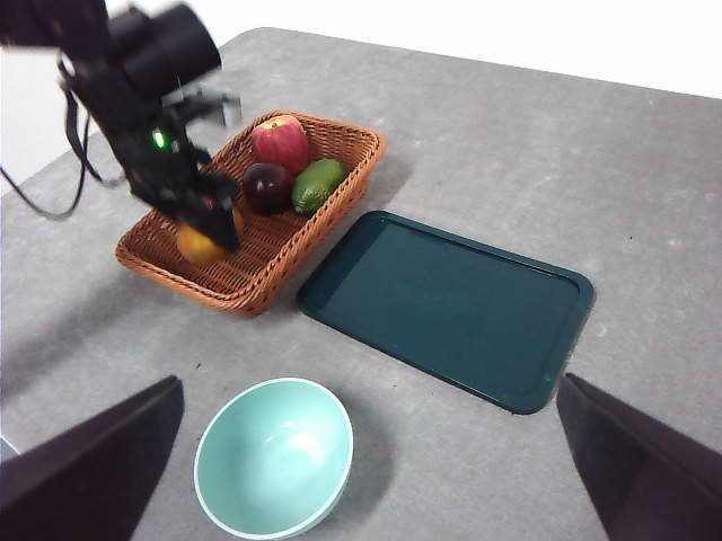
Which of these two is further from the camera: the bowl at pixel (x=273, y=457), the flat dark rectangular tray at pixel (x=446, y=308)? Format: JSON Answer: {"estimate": "flat dark rectangular tray"}
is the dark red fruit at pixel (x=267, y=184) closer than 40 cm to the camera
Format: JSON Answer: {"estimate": false}
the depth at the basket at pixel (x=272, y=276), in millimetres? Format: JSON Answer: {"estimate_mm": 491}
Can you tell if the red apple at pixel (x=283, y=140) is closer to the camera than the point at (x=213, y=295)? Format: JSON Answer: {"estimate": false}
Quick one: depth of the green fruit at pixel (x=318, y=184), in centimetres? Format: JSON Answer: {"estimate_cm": 57.2}
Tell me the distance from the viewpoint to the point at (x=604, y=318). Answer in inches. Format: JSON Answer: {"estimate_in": 18.7}
